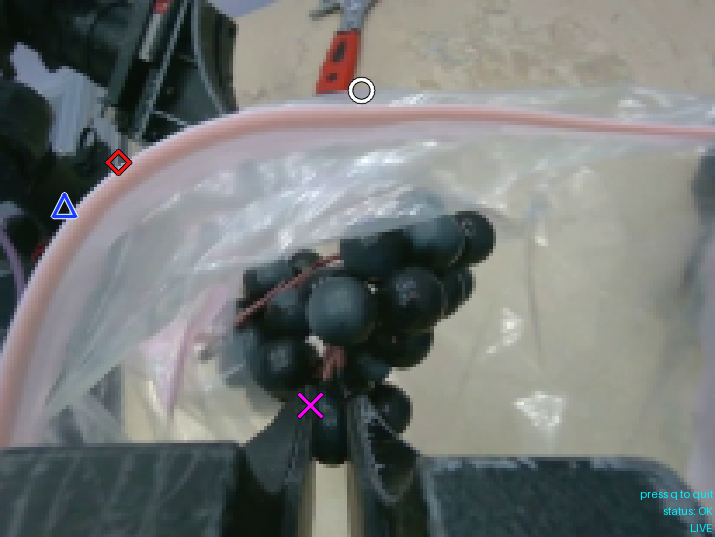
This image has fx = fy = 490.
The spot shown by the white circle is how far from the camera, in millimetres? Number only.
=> 495
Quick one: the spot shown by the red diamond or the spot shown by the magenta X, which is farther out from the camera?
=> spot shown by the red diamond
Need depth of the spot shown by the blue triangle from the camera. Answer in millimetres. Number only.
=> 463
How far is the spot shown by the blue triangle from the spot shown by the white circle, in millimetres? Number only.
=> 317
